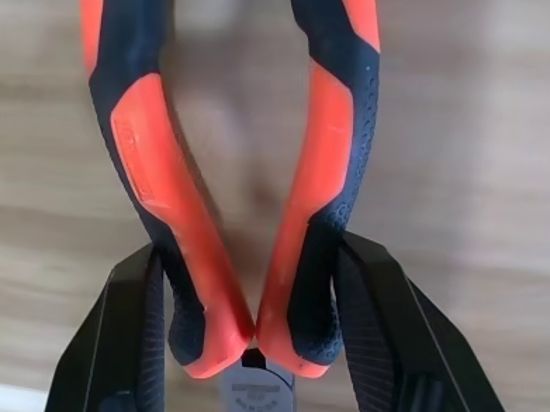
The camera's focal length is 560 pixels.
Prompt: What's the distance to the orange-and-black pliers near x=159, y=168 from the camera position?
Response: It's 114 mm away.

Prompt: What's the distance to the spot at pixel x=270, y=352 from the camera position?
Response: It's 124 mm away.

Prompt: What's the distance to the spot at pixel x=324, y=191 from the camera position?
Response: It's 114 mm away.

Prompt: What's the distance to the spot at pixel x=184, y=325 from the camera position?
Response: It's 116 mm away.

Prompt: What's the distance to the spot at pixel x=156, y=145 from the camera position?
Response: It's 115 mm away.

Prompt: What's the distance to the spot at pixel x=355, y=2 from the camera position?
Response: It's 109 mm away.

